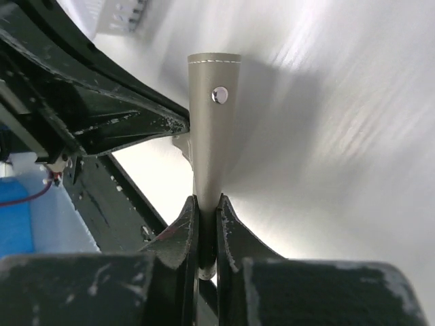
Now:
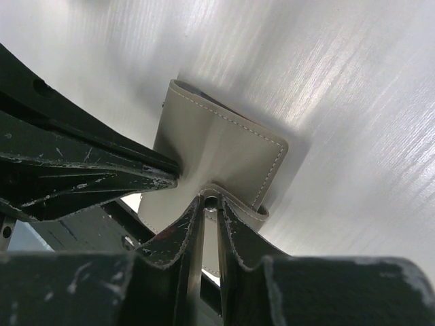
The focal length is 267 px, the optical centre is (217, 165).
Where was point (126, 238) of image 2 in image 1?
[143, 227]
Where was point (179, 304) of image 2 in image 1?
on the gripper
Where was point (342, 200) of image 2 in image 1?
[294, 198]
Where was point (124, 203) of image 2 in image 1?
[146, 198]
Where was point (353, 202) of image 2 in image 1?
[302, 200]
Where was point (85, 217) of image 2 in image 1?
[118, 208]
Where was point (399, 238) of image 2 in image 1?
[337, 233]
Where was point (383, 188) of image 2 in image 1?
[323, 189]
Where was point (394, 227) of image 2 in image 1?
[332, 223]
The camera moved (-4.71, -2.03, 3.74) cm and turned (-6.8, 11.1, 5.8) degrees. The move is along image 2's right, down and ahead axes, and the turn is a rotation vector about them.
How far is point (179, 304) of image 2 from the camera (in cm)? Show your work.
In image 1: it moves with the camera, so can't triangulate
Estimated depth: about 5.7 cm
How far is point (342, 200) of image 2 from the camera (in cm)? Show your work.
In image 1: (294, 198)
Lens distortion: small
Without the rotation = (294, 198) rotated by (6.8, -11.1, -5.8) degrees = (241, 160)
Parallax in x = 241 - 342 = -101 px
Pixels from centre = 241 - 217 = 24 px
Depth = (focal length * move right - pixels from centre * move ahead) / parallax = (267 * (-4.71) - 24 * 3.74) / (-101) = (-1257.57 - 89.76) / (-101) = -1347.33 / (-101) = 13.3 cm
